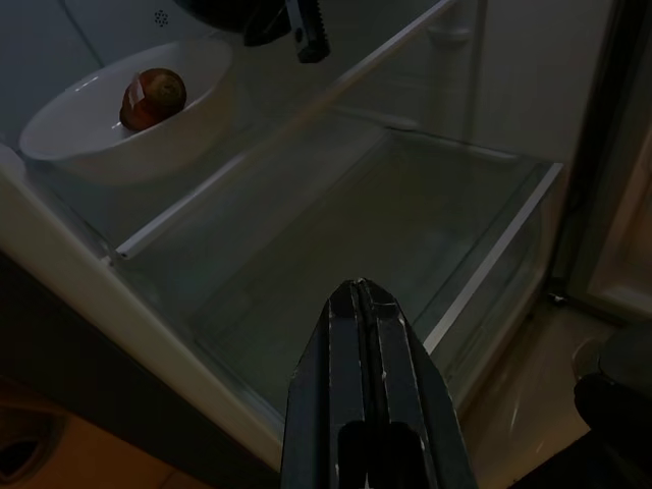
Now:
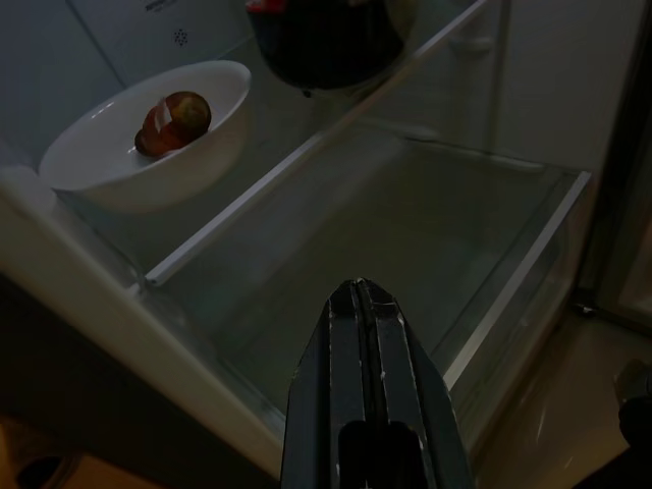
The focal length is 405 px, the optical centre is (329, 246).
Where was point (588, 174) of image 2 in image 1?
[560, 165]
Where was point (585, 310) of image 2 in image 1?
[556, 299]
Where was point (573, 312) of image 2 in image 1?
[546, 301]
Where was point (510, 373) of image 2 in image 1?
[483, 358]
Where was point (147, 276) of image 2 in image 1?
[117, 250]
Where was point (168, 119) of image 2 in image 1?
[141, 96]
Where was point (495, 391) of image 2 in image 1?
[468, 376]
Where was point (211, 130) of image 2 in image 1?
[188, 108]
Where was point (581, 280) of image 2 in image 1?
[553, 270]
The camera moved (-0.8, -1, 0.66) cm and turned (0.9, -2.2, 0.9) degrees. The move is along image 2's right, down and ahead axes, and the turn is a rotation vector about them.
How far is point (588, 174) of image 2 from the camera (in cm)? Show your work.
In image 1: (560, 165)
Lens distortion: small
With the camera's turn undone = (560, 165) rotated by (-0.9, 2.2, -0.9) degrees = (579, 166)
Disparity in x = 579 - 588 = -9 px, too small to triangulate
Depth by eye ≈ 49.0 cm
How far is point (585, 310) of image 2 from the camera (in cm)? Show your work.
In image 1: (556, 299)
Lens distortion: small
With the camera's turn undone = (556, 299) rotated by (-0.9, 2.2, -0.9) degrees = (578, 303)
Disparity in x = 578 - 585 = -7 px, too small to triangulate
Depth by eye ≈ 64.0 cm
